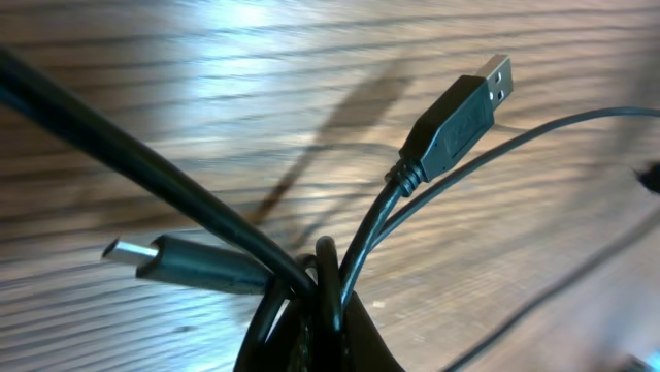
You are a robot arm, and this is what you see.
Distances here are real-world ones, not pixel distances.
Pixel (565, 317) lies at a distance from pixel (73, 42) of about 35.9 centimetres.
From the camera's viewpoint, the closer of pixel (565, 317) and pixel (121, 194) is pixel (121, 194).
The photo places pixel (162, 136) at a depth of 8.9 centimetres.
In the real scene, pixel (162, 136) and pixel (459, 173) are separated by 12.1 centimetres, point to point.
